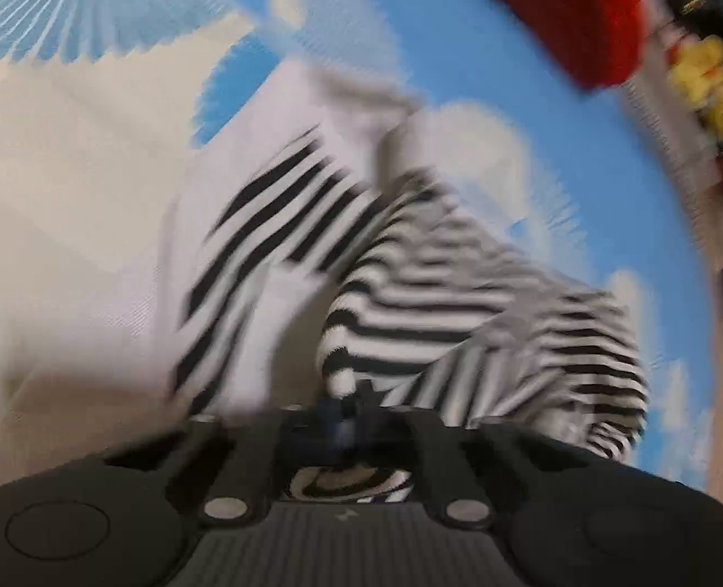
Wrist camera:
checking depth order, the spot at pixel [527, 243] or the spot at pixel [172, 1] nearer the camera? the spot at pixel [172, 1]
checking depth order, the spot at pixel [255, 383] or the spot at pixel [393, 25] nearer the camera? the spot at pixel [255, 383]
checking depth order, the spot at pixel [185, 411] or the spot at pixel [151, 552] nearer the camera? the spot at pixel [151, 552]
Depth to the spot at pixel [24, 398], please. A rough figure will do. 14 centimetres
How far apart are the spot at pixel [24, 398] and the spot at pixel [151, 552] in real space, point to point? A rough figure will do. 15 centimetres
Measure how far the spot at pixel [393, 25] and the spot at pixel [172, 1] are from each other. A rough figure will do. 21 centimetres
